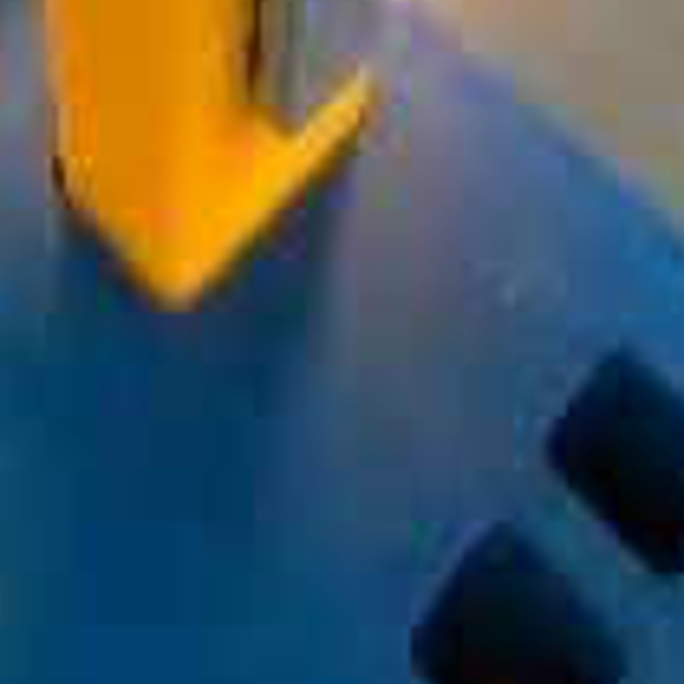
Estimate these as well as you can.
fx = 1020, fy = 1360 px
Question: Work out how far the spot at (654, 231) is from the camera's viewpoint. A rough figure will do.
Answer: 19 centimeters

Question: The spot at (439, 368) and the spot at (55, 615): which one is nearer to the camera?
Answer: the spot at (55, 615)

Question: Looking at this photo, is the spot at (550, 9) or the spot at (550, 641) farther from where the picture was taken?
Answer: the spot at (550, 9)

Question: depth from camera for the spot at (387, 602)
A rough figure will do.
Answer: 15 centimeters

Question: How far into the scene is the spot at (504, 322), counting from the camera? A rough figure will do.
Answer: 17 centimeters

